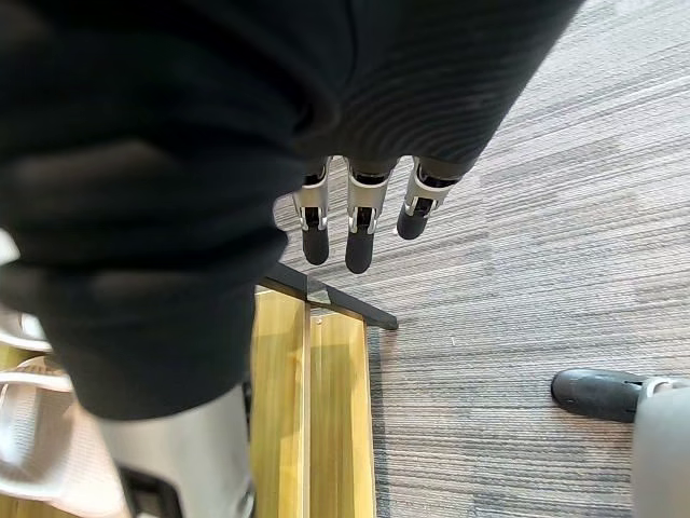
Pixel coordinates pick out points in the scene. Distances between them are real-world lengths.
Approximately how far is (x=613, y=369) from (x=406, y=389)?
294 mm

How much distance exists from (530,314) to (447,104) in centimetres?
52.7

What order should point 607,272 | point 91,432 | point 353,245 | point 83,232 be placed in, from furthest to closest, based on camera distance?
1. point 607,272
2. point 91,432
3. point 353,245
4. point 83,232

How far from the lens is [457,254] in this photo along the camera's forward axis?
22.92 inches

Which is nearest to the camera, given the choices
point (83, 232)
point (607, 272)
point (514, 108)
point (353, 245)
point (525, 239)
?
point (83, 232)

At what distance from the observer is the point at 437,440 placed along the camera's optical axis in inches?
20.64

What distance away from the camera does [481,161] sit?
602mm

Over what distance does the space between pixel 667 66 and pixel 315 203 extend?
69.1cm

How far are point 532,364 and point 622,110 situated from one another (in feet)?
1.382

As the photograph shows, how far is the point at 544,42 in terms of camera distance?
5.3 centimetres

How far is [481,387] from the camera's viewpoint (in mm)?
510

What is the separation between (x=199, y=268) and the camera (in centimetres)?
4.9

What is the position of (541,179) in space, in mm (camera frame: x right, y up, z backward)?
(340, 153, -539)

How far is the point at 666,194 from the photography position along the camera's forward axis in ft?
1.465

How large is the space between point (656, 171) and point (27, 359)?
0.768 m

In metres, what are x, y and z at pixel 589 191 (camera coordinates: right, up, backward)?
(0.389, 0.124, -0.498)

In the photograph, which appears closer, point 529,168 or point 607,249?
point 607,249

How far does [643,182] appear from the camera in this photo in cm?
46.5

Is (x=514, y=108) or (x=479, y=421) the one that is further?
(x=514, y=108)

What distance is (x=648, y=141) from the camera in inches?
18.63

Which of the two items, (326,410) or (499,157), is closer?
(326,410)

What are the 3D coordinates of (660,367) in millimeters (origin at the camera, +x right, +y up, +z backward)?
(414, -122, -408)
